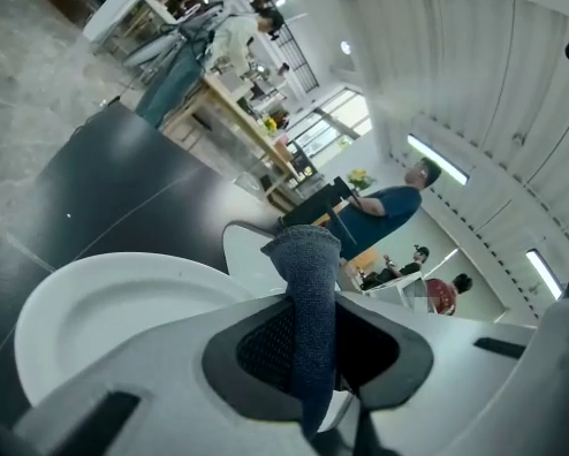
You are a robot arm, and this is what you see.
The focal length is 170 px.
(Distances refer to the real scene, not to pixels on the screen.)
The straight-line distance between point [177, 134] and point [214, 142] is 94.8 centimetres.
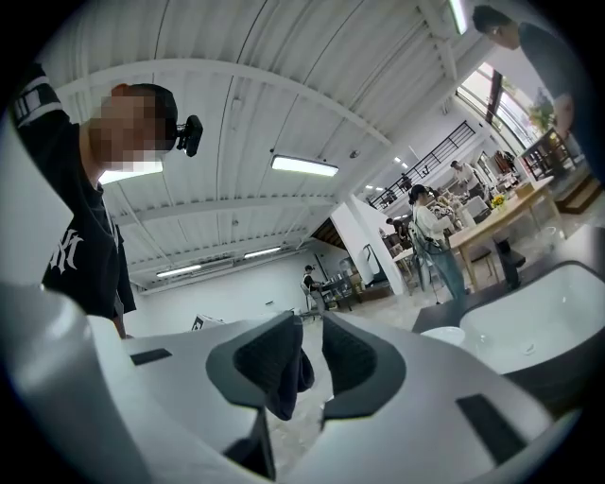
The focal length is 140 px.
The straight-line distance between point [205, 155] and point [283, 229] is 324.0 centimetres.
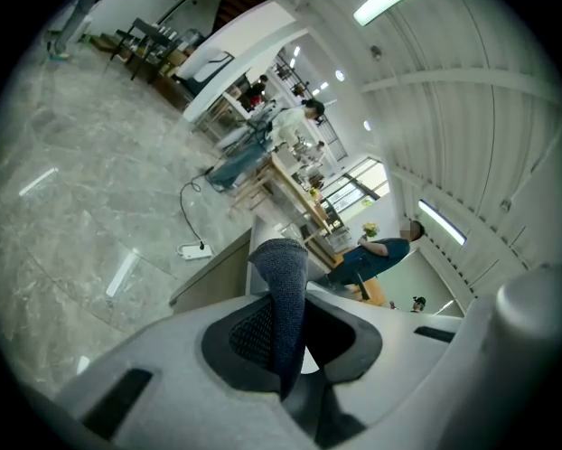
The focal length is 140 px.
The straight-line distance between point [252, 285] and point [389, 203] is 623.6 centimetres.
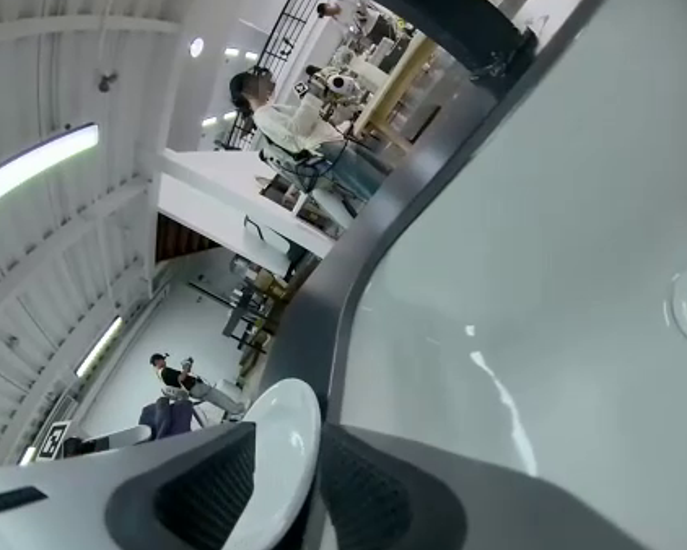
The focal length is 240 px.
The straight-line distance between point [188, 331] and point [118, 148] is 349.4 centimetres.
